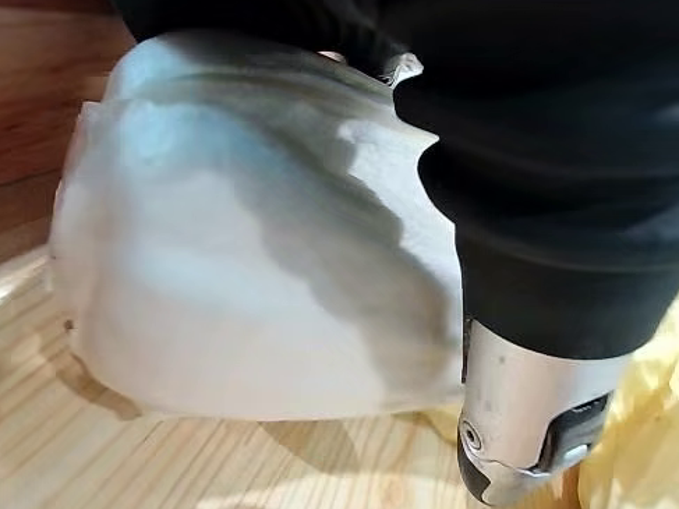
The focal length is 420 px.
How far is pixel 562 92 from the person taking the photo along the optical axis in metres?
0.05

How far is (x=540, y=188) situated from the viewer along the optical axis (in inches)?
2.58

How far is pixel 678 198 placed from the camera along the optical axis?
61 millimetres

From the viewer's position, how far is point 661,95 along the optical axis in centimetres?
5.1

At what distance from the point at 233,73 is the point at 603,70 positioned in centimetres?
9.6

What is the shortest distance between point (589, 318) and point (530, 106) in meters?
0.04

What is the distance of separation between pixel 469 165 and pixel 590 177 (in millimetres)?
19

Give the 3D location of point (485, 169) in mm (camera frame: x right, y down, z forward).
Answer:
(24, -14, 70)

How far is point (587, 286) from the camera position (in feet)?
0.25

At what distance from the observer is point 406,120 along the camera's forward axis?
74 millimetres

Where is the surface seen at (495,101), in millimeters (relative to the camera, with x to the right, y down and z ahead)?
(21, -21, 60)

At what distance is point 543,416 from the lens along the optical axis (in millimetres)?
80

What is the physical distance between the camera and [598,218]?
0.211 feet

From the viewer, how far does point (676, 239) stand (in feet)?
0.21

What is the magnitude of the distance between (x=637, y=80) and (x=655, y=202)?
0.02 metres

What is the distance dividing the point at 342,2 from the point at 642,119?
0.04m

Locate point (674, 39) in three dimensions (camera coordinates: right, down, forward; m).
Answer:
(0.035, -0.022, 0.047)
